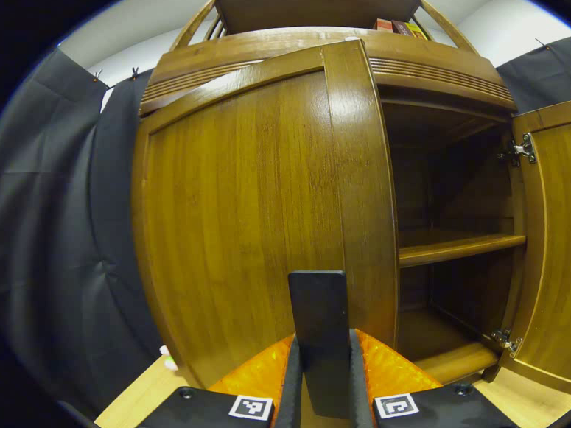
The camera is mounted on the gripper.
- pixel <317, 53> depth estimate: 5.9 inches
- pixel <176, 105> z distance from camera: 8.1 inches
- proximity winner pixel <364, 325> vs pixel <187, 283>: pixel <364, 325>
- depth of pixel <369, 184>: 5.5 inches
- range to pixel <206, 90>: 7.6 inches
